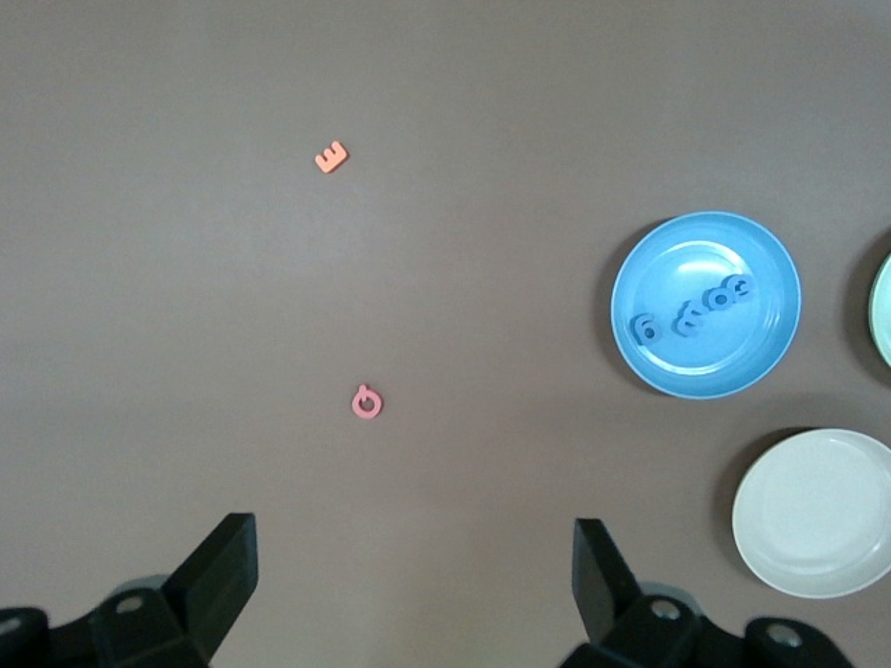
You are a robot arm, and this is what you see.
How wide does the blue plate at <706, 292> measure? 199 mm.
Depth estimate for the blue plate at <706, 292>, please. 583 mm.
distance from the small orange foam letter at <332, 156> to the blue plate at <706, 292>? 433 mm.
